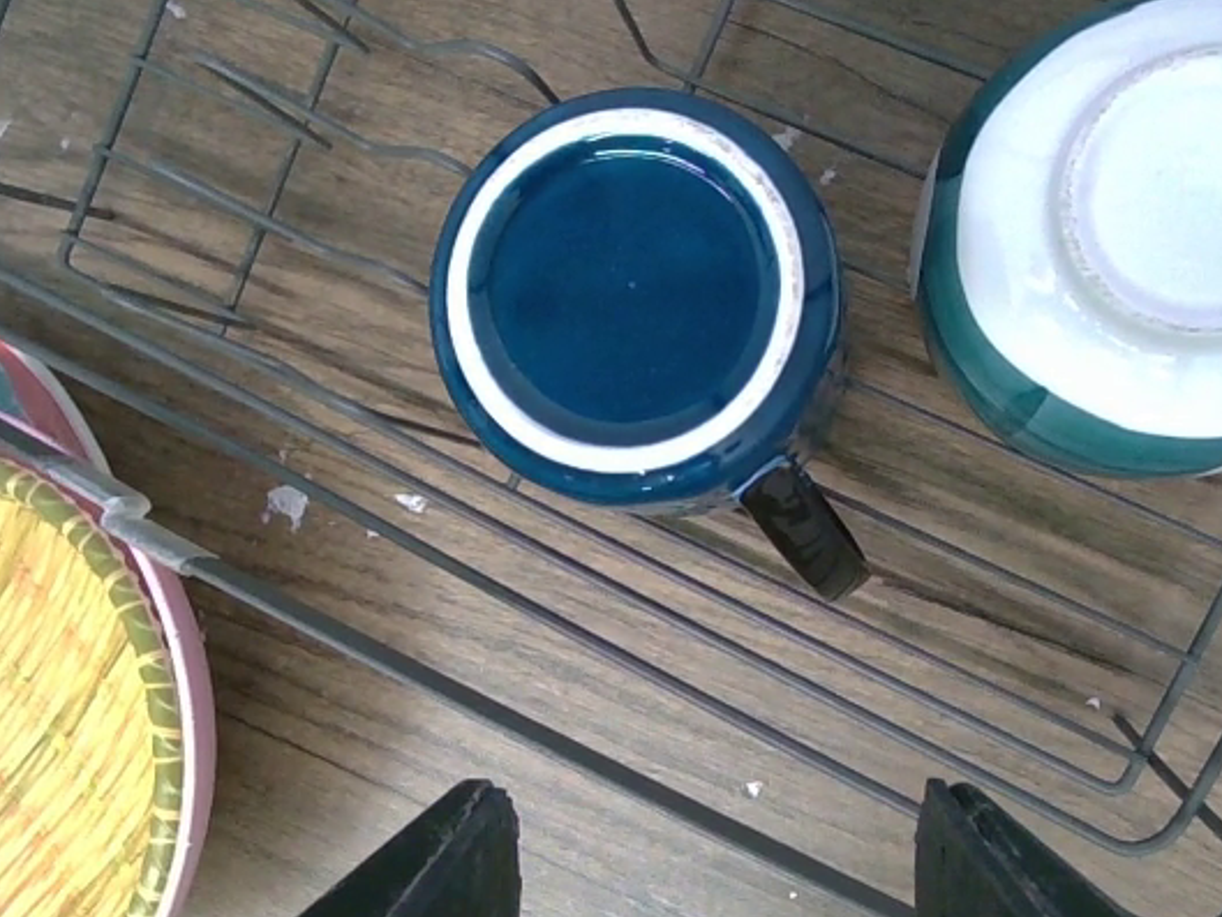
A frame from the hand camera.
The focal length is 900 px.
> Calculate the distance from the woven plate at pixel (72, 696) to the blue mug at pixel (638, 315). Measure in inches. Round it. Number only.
8
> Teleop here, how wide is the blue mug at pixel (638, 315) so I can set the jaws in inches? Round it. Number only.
3
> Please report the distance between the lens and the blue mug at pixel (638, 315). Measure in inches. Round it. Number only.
7
